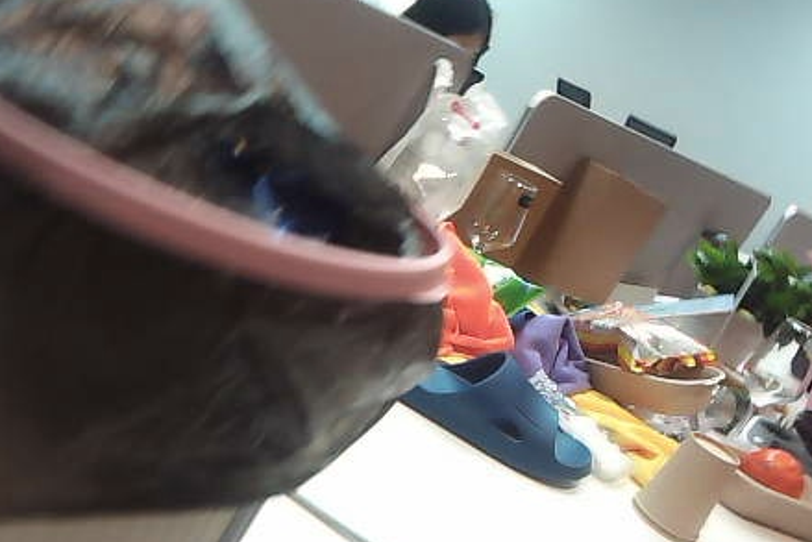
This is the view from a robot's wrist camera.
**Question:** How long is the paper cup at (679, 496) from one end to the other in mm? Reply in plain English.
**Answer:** 110 millimetres or so.

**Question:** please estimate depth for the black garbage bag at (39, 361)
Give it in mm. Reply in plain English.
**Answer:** About 278 millimetres from the camera.

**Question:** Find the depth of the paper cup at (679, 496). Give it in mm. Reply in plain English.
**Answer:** 889 millimetres, roughly.

